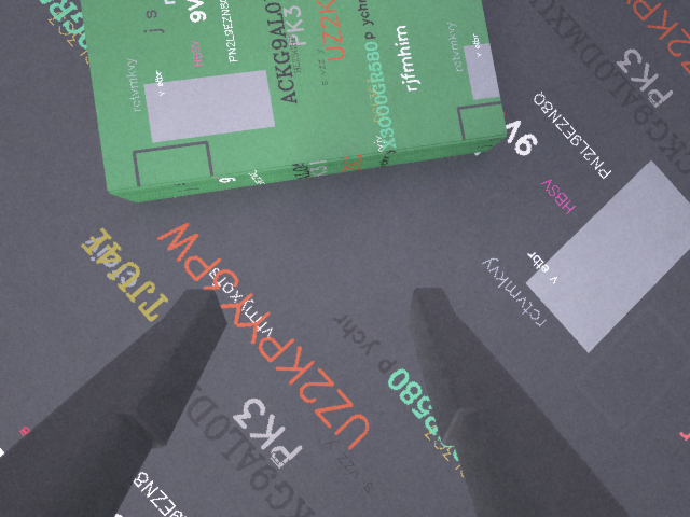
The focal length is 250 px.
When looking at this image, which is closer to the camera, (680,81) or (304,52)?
(304,52)

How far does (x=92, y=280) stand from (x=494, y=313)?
207 mm

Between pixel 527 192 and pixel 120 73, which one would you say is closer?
pixel 120 73

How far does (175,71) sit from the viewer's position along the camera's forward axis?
113 millimetres

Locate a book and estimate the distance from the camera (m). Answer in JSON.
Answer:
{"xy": [284, 88], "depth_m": 0.116}

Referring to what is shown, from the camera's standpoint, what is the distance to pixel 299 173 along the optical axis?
0.124 m

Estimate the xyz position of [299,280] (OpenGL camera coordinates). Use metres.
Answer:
(-0.024, -0.011, -0.129)

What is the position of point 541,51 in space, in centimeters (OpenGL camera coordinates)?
(11.2, 11.8, -14.1)

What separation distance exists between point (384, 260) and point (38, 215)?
174mm

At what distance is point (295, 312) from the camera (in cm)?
12.8

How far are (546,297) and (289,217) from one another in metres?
0.145

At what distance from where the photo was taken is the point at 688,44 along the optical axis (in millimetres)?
147

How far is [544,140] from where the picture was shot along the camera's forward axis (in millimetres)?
139

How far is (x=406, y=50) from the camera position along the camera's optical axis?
12.0 centimetres

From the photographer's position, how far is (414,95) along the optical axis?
119mm

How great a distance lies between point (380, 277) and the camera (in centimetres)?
13.1

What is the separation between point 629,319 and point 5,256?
32.5cm

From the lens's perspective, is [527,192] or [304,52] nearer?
[304,52]
